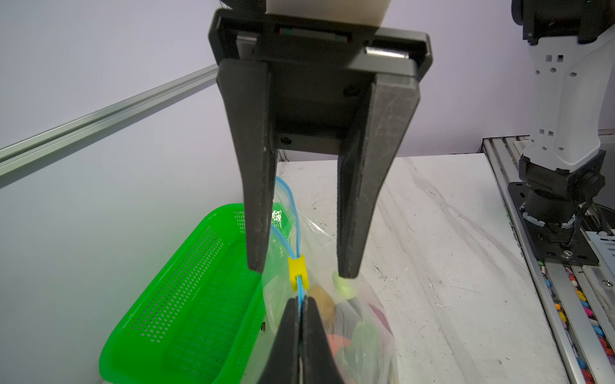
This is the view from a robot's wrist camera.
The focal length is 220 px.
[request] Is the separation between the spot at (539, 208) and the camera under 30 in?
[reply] yes
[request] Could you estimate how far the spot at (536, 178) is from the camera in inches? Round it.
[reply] approximately 14 in
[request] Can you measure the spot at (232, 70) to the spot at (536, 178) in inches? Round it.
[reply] approximately 20 in
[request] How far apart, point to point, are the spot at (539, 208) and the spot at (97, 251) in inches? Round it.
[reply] approximately 33 in
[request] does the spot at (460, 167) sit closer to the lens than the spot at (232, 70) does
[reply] no
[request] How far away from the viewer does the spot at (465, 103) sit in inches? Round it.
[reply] approximately 25 in
